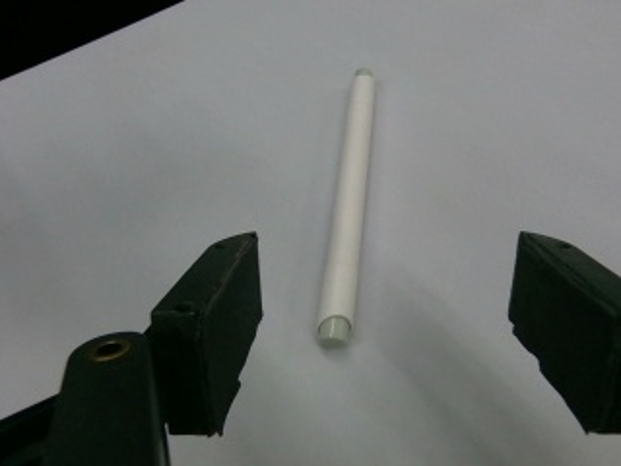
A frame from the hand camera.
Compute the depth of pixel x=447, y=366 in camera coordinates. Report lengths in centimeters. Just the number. 13.3
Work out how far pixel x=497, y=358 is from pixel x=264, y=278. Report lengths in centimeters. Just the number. 8.8
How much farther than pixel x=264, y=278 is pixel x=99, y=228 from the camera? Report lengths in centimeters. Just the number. 3.0
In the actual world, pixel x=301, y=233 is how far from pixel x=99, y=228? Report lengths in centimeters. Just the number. 9.1
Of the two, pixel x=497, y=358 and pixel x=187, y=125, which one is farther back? pixel x=187, y=125
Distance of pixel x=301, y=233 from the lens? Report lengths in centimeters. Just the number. 17.3
